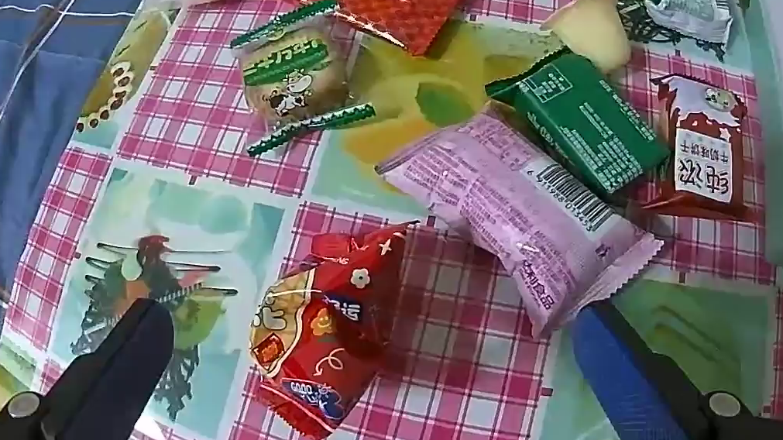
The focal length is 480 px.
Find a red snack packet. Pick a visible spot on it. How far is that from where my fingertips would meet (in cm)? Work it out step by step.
Where the fingertips would meet: at (370, 291), depth: about 13.1 cm
Red snack packet: at (324, 337), depth: about 14.3 cm
Ahead = object depth - fingertip depth = 14.3 - 13.1 = 1.2 cm
Right of the fingertips: about -1.5 cm
Down from the fingertips: about 1.9 cm
Total distance = sqrt(ahead^2 + right^2 + down^2) = sqrt(1.2^2 + (-1.5)^2 + 1.9^2) = 2.7 cm
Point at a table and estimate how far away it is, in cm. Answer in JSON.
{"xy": [451, 410], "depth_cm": 17.1}
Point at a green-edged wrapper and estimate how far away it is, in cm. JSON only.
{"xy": [293, 85], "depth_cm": 22.5}
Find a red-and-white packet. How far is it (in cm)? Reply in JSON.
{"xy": [703, 147], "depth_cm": 17.8}
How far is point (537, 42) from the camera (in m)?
0.239
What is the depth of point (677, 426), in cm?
5.8
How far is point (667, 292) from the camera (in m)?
0.178
